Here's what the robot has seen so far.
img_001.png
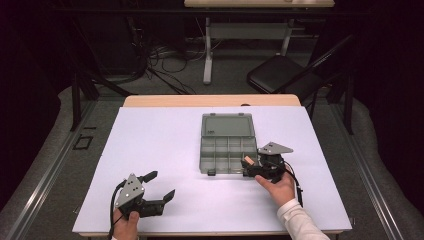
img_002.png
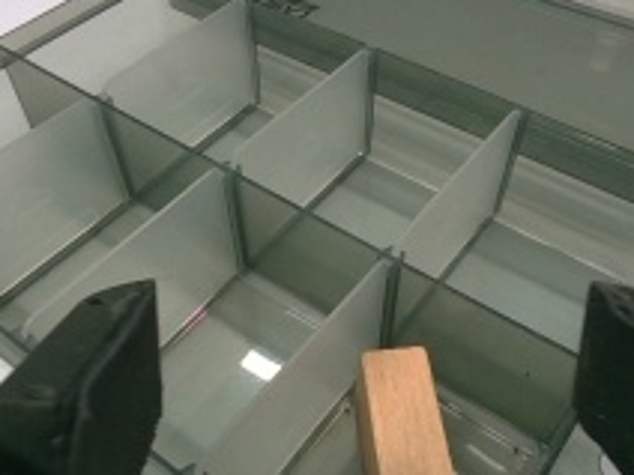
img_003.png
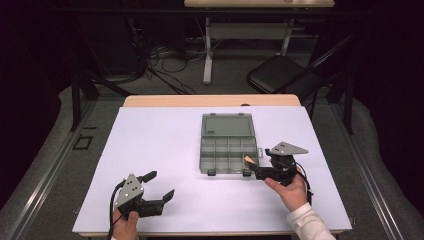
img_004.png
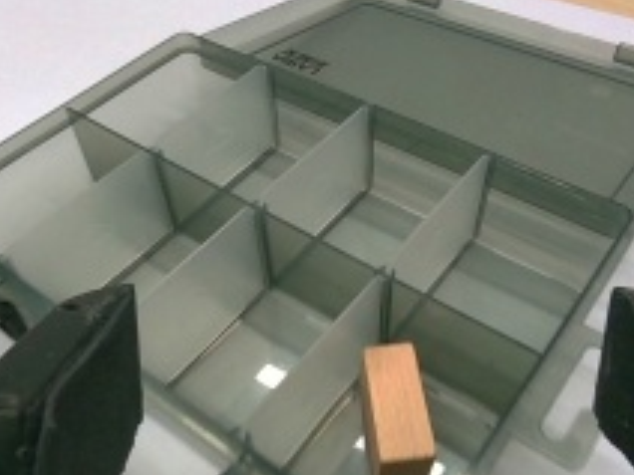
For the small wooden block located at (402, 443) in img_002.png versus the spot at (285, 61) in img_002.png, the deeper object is the spot at (285, 61) in img_002.png.
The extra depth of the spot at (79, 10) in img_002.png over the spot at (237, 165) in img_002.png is 2.1 in.
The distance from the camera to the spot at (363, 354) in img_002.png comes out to 5.6 in.
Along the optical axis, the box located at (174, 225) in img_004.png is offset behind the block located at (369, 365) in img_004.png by 2.7 in.
